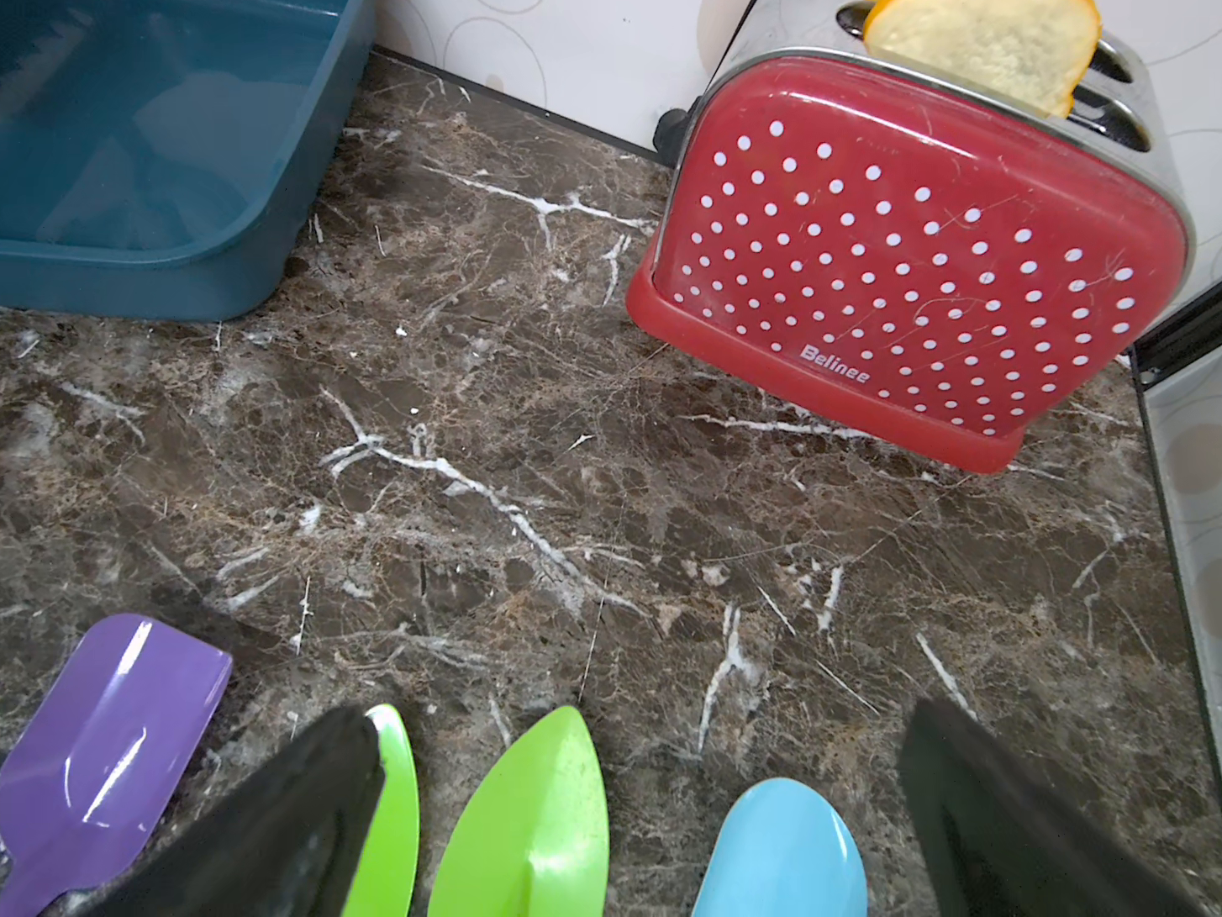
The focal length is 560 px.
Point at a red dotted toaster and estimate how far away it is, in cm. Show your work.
Pixel: (916, 250)
Edges: (690, 127), (1167, 302)
Span in pixels = √((1167 - 690)² + (302 - 127)²) = 508 px
Real span ≈ 23.6 cm
Distance = focal length × real span / span in pixels = 560 × 23.6 / 508 = 26.0 cm
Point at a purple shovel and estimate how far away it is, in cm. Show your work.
Pixel: (103, 750)
Edges: (18, 739), (162, 812)
Span in pixels = √((162 - 18)² + (812 - 739)²) = 161 px
Real span ≈ 6.4 cm
Distance = focal length × real span / span in pixels = 560 × 6.4 / 161 = 22.3 cm
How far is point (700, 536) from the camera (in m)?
0.336
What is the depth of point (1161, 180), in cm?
24.3
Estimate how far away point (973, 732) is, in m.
0.083
